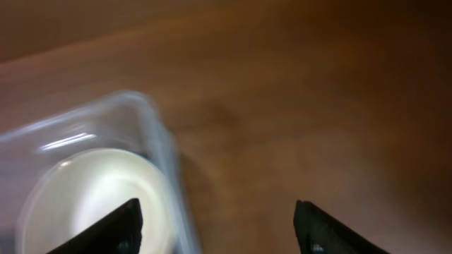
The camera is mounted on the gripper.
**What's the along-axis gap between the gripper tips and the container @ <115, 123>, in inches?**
approximately 11.7 in

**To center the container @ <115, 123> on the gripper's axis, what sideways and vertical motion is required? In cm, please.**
19.4 cm to the left and 9.1 cm down

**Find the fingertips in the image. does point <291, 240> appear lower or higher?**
lower

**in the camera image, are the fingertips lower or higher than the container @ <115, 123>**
lower

